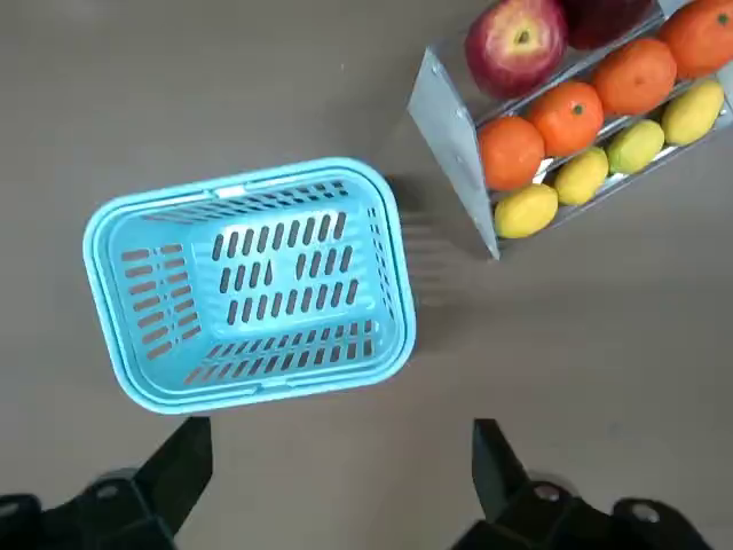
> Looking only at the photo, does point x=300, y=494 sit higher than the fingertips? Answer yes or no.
no
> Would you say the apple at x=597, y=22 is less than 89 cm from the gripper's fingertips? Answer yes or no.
yes
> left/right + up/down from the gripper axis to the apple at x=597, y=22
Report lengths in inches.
right by 7 in, up by 9 in
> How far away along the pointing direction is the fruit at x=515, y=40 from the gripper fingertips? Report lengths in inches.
roughly 8 in
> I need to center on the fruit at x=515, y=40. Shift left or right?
right
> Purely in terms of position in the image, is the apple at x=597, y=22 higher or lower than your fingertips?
higher
